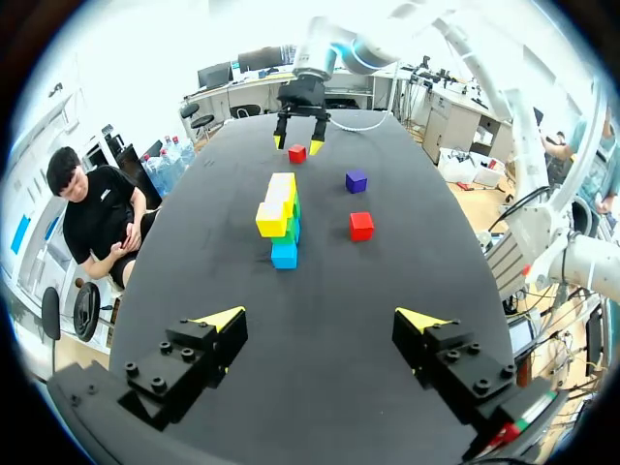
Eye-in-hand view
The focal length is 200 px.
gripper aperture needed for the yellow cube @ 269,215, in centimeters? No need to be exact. 4 cm or so.
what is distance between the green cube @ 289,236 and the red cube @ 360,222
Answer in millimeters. roughly 108 mm
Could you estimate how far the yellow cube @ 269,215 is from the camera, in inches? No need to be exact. 9 in, roughly.
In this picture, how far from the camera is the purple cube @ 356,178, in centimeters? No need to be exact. About 36 cm.
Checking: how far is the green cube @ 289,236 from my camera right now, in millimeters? Looks like 263 mm.
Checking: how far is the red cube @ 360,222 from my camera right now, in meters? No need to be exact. Maybe 0.30 m.
